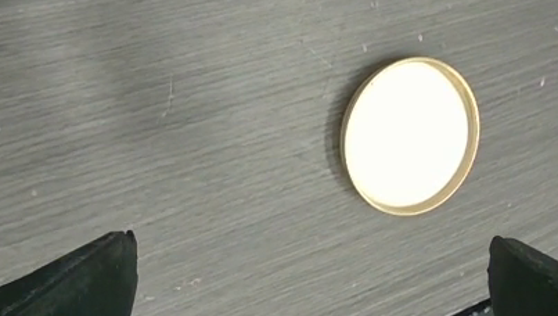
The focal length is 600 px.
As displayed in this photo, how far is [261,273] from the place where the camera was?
0.31 m

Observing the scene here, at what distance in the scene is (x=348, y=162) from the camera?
1.015 feet

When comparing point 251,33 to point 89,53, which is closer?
point 89,53

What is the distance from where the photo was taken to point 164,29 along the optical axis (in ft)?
0.89

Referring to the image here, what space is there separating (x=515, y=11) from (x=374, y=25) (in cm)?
9.5

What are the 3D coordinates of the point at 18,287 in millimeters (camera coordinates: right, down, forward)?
(-45, 23, 106)

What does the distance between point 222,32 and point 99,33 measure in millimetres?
54

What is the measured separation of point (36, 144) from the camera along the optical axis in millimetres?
261

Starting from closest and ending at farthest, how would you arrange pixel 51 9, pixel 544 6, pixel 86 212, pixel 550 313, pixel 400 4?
pixel 550 313 → pixel 51 9 → pixel 86 212 → pixel 400 4 → pixel 544 6

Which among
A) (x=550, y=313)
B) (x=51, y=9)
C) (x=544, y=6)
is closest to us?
(x=550, y=313)

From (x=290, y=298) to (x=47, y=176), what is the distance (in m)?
0.14

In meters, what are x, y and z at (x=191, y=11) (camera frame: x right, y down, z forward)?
(-0.039, -0.066, 0.274)

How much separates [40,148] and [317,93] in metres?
0.13

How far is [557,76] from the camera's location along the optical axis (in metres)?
0.36

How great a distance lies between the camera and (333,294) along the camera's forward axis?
0.33m

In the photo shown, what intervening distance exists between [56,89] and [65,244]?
69 millimetres

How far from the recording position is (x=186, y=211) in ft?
0.95

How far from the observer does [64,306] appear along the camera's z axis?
0.11 metres

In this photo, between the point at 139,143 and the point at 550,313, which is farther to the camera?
the point at 139,143

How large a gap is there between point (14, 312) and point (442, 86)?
275 millimetres

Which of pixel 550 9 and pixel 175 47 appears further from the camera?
pixel 550 9

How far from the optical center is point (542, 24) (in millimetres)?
350

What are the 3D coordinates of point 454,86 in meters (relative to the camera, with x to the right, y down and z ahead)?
(0.099, -0.040, 0.330)
